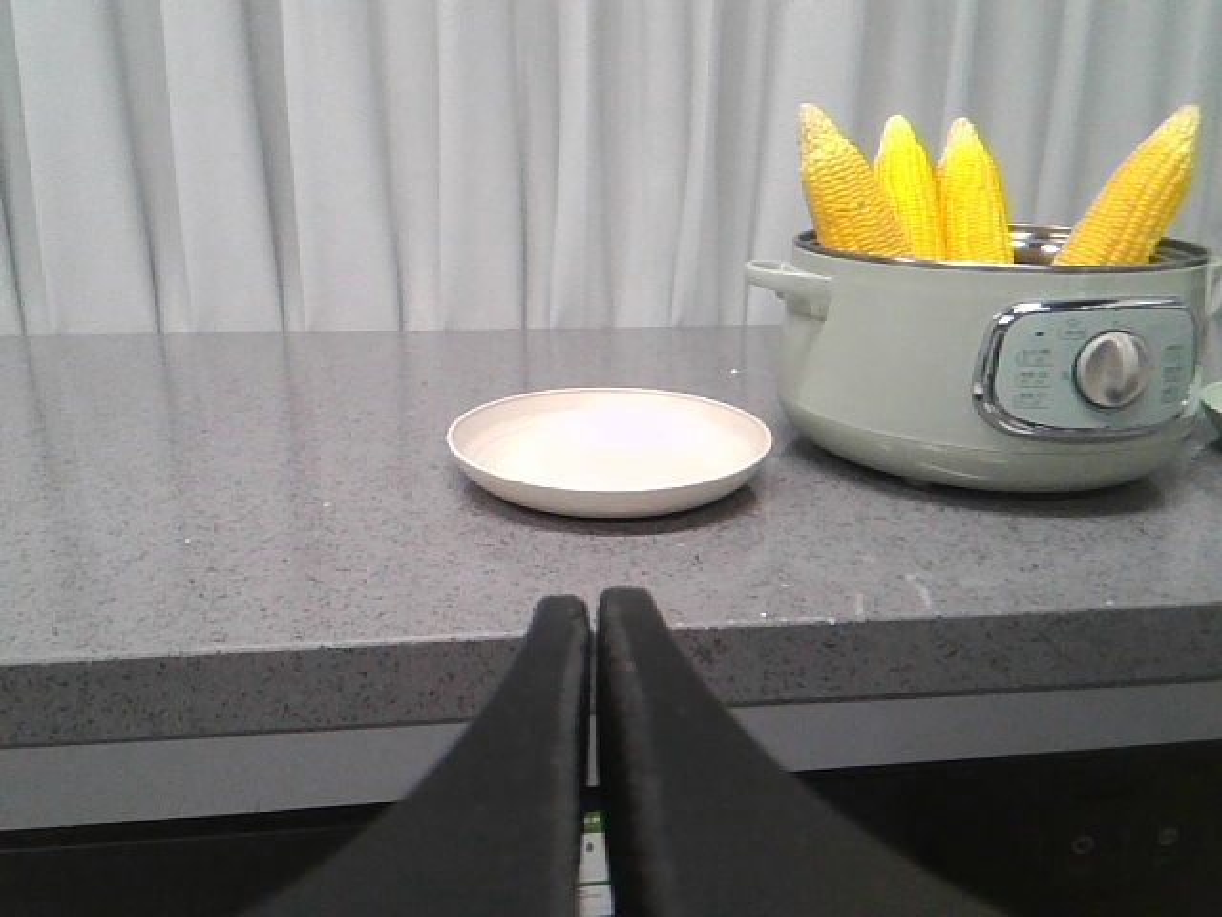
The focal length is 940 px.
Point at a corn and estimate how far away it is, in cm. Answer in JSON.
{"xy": [1121, 228], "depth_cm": 58.2}
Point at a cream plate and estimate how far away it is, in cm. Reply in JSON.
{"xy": [608, 453], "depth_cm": 60.1}
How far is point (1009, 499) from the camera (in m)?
0.54
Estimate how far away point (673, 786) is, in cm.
7.5
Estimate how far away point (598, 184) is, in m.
0.97
